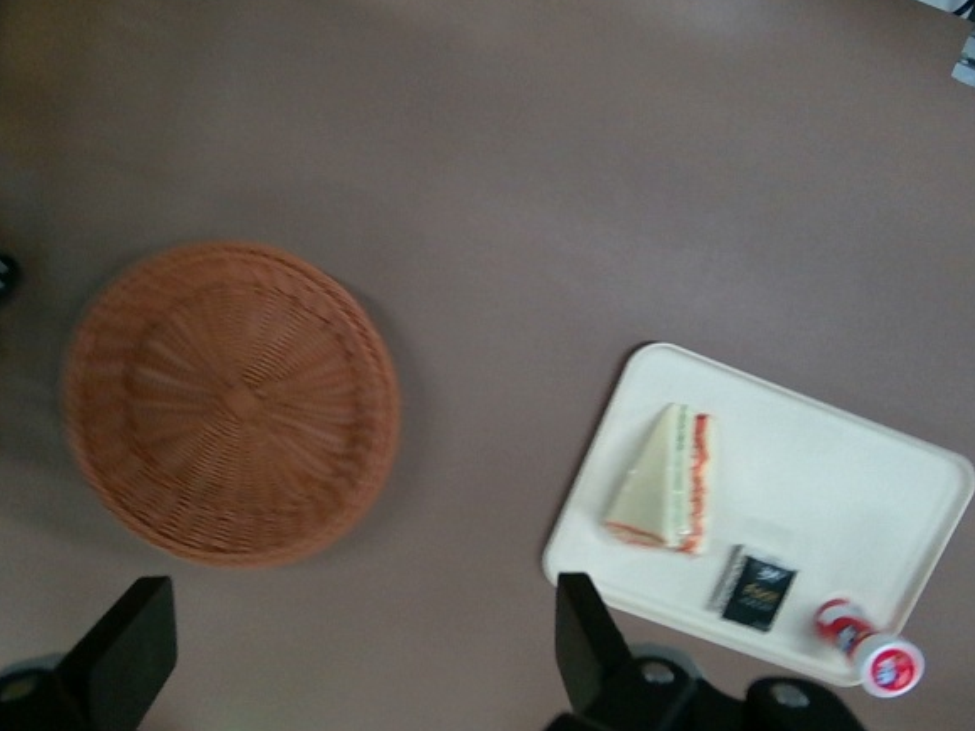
Judging by the image, which way, down or up, should the tray at (856, 502) go to reach the round reddish-brown wicker basket at (231, 384)?
Answer:
Up.
Would the gripper, opening to 0.4 metres, be wide enough for the tray at (856, 502)? (yes/no)
Answer:
Yes.
In the picture, would the tray at (856, 502) be moved right or left to get to the round reddish-brown wicker basket at (231, 384)?
Answer:
Left.
Looking at the gripper camera image, is the round reddish-brown wicker basket at (231, 384) narrower than 0.59 metres? (yes/no)
Answer:
Yes.
